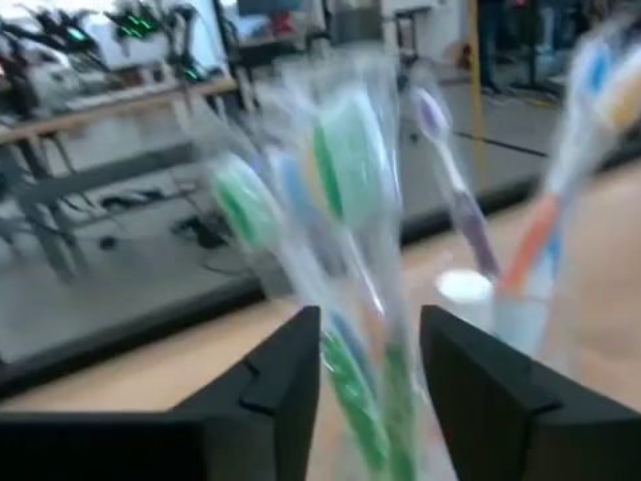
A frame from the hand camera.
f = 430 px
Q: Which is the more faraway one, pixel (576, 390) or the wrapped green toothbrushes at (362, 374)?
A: the wrapped green toothbrushes at (362, 374)
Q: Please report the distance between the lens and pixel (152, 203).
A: around 2.64 meters
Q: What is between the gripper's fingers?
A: Plastic-wrapped toothbrushes with green on them are between the black fingers.
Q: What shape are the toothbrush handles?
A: Long and thin
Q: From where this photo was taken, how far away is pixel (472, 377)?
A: around 0.07 meters
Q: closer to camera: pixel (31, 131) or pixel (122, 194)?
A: pixel (31, 131)
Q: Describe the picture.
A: A blurry view from a black two-fingered gripper shows colourful toothbrushes standing upright over a light wooden surface, with a workshop-like room behind.
